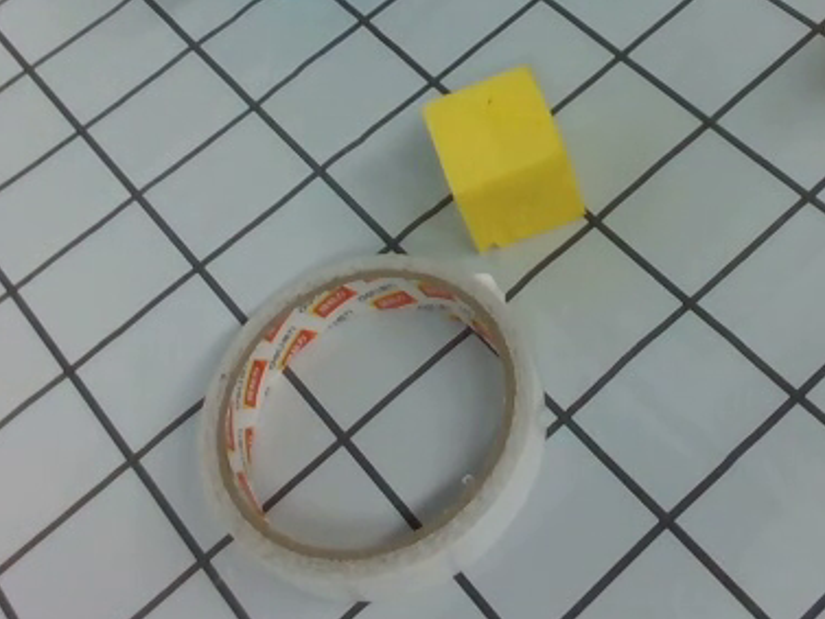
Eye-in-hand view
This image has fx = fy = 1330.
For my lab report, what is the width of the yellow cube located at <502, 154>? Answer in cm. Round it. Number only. 3
